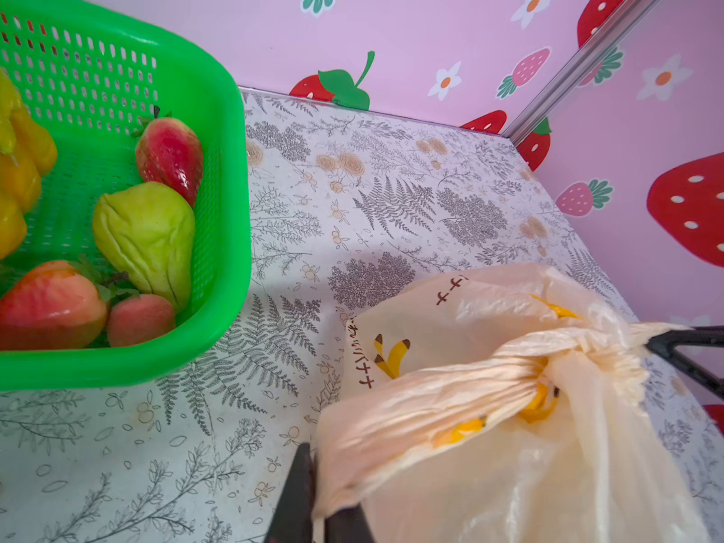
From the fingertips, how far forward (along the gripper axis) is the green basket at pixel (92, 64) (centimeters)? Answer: 23.5cm
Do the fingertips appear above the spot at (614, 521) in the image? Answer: Yes
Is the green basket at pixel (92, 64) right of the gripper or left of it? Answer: Left
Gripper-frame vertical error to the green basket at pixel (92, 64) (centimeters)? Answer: 12.7cm up
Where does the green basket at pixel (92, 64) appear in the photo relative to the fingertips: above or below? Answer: Above
